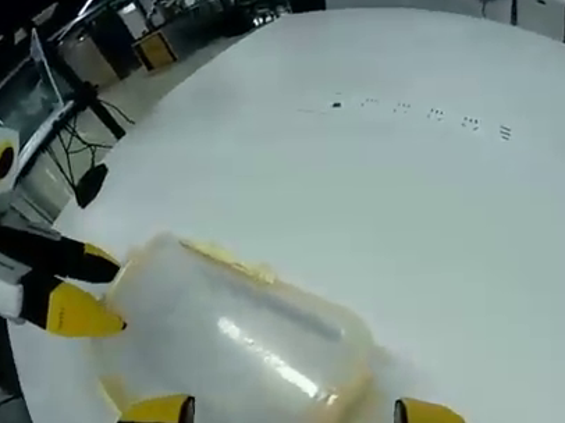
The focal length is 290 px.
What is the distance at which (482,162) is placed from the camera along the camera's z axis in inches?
9.22

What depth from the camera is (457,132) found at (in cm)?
26.8

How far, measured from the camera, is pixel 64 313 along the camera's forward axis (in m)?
0.125

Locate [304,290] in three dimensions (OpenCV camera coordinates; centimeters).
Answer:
(1.6, 5.9, 21.5)

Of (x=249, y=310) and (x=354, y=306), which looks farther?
(x=249, y=310)

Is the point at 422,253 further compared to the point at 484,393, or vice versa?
the point at 422,253

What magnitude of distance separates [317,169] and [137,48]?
498.0 centimetres

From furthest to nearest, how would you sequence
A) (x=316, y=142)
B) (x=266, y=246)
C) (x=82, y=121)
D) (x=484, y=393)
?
1. (x=82, y=121)
2. (x=316, y=142)
3. (x=266, y=246)
4. (x=484, y=393)

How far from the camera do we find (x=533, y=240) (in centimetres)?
17.1

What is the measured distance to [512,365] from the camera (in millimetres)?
126

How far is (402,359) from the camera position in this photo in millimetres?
159

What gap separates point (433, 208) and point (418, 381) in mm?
139

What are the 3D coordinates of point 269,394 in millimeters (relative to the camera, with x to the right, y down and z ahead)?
(-10, 124, 172)

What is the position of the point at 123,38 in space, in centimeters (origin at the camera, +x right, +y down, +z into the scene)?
(-267.0, -309.2, 384.0)

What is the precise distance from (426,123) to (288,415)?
0.312 m

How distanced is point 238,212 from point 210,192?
0.059 meters

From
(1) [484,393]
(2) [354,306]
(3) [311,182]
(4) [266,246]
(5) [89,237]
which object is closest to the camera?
(1) [484,393]

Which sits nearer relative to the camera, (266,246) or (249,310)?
(249,310)

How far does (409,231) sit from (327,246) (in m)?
0.068

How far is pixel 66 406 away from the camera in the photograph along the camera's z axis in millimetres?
213

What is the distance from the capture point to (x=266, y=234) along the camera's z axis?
26.3 cm

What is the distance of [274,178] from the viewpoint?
307 millimetres

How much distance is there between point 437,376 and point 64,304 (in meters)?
0.229
